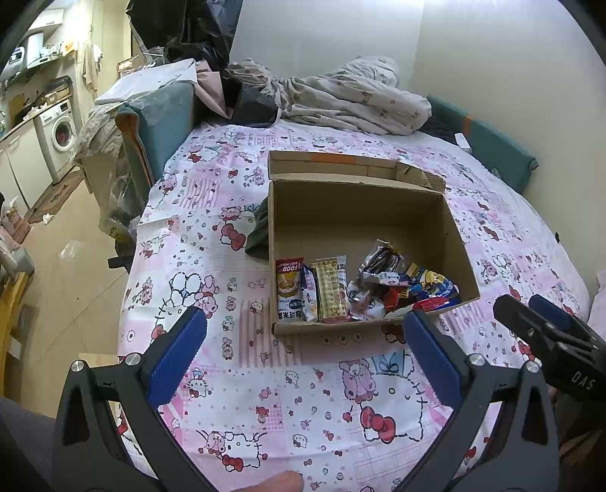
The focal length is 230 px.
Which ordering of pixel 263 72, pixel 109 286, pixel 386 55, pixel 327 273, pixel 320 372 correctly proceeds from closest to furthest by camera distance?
pixel 320 372, pixel 327 273, pixel 109 286, pixel 263 72, pixel 386 55

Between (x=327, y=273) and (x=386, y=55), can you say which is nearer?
(x=327, y=273)

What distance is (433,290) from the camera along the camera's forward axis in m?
0.29

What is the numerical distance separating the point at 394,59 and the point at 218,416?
204.7 cm

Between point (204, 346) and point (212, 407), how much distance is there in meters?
0.08

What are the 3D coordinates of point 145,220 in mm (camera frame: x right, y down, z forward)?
(-338, -48, 412)

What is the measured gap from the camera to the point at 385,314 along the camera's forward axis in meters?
0.32

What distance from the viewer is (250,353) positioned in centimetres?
26.5

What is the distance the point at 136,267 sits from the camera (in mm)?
348

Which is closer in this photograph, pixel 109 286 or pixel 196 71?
pixel 196 71

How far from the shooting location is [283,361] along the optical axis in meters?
0.26

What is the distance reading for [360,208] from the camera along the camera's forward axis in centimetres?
35.8

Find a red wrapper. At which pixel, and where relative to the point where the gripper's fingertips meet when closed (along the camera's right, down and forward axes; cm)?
(431, 304), offset (15.0, 3.8, 10.9)

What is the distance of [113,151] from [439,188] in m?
0.87

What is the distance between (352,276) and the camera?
34.9 cm

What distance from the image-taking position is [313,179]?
302 mm

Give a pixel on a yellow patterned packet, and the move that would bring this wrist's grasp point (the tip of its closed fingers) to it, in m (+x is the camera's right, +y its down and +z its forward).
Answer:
(331, 290), offset (0.037, 0.029, 0.176)

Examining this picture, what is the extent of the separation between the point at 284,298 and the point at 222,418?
0.586ft

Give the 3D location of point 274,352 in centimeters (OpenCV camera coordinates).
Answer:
(-3.8, 13.9, 27.2)

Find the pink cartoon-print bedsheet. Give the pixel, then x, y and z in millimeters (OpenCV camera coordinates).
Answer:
(212, 271), at (-144, 46, 345)
